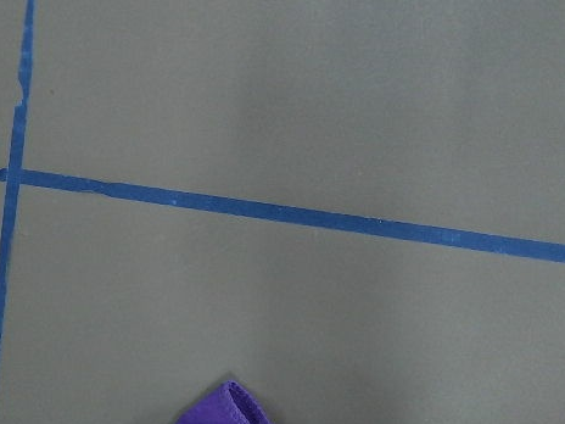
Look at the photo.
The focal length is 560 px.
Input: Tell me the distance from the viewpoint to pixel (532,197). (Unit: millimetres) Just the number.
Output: 311
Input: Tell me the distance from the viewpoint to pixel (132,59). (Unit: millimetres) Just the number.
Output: 356
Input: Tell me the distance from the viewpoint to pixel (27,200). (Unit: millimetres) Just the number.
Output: 371
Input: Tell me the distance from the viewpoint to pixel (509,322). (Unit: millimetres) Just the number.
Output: 314
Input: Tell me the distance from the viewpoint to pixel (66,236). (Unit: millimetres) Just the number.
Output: 366
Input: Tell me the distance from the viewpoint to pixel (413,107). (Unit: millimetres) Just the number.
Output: 323
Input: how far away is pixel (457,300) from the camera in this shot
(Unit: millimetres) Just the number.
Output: 320
